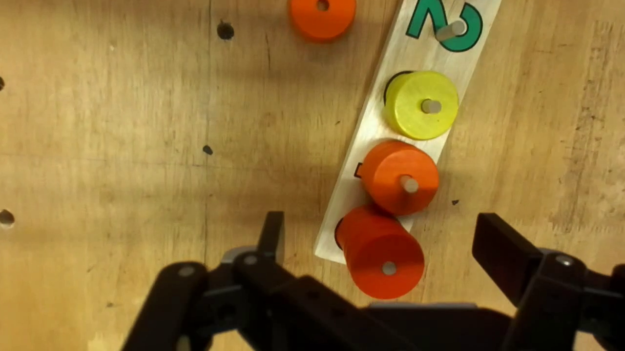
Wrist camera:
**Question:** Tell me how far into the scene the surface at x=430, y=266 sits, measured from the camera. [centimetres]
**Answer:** The camera is 24.8 cm from the surface at x=430, y=266.

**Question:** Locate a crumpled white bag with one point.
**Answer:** I can't see the crumpled white bag here.

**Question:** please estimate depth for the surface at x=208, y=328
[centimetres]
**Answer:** I'd say 11.2 cm.

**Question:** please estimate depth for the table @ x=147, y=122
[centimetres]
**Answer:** 21.3 cm.

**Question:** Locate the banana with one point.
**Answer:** The camera can't see the banana from here.

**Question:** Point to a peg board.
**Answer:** x=359, y=142

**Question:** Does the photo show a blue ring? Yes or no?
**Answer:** No

